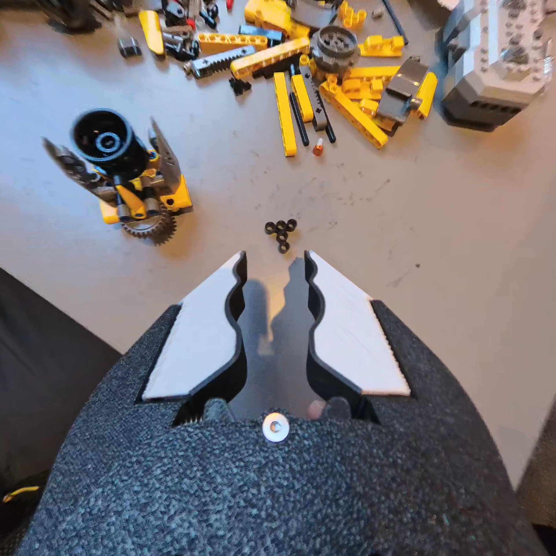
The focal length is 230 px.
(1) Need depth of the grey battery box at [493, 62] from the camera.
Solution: 6.6 inches.
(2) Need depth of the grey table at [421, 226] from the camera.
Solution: 7.3 inches.
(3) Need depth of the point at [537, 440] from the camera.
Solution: 6.5 inches.
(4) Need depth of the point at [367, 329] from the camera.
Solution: 3.2 inches.
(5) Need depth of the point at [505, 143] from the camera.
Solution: 7.9 inches.
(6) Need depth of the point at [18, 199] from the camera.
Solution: 6.5 inches.
